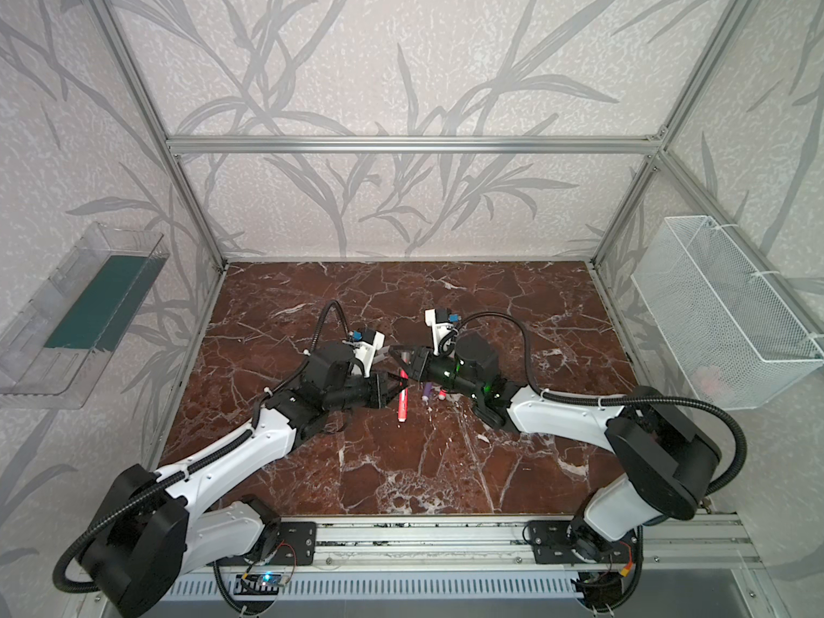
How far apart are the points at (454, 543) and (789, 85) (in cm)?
101.7
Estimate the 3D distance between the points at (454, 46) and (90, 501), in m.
1.15
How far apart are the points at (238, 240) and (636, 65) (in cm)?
111.0
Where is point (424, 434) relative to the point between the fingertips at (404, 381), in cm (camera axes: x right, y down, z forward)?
4.8, 13.9, 9.5
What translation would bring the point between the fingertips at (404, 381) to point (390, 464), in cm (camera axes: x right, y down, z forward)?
-2.8, 18.9, 5.4
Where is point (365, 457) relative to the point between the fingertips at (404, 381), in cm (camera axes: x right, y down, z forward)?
-8.2, 17.8, 6.5
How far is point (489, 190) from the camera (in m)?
1.10
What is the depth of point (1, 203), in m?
0.58
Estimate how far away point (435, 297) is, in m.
1.15
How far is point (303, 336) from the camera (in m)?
1.06
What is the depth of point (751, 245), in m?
0.75
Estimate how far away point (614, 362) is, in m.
1.02
